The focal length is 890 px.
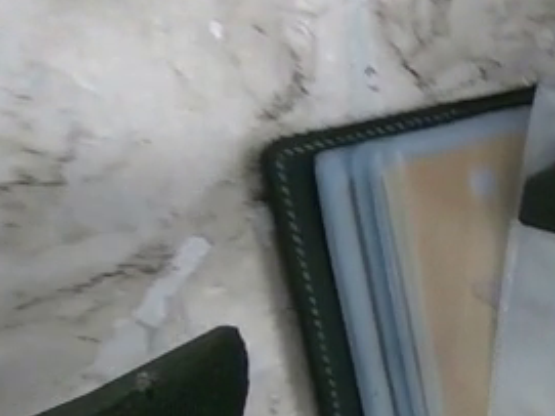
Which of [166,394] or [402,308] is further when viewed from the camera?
[402,308]

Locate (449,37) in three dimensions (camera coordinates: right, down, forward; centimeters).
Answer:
(4.6, -4.6, 23.6)

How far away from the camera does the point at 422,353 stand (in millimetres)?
217

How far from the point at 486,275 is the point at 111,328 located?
90mm

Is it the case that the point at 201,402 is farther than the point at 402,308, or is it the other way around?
the point at 402,308

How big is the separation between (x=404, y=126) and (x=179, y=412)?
0.117 metres

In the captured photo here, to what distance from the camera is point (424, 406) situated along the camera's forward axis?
0.218 m

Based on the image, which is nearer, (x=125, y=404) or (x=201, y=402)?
(x=125, y=404)

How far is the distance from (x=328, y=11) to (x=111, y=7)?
5.0 cm

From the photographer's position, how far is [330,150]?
21.2cm

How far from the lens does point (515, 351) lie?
0.228 m

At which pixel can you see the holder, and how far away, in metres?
(308, 326), 0.214 metres

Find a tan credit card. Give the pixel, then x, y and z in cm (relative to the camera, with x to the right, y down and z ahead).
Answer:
(453, 287), at (4.4, 2.0, 21.9)

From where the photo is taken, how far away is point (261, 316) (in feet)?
0.708

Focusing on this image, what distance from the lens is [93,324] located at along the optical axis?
20.0 centimetres

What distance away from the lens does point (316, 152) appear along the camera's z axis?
21.2cm

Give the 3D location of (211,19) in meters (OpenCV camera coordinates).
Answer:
(-0.013, -0.042, 0.209)

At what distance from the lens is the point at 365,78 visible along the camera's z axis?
22.6cm

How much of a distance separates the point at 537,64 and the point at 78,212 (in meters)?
0.132
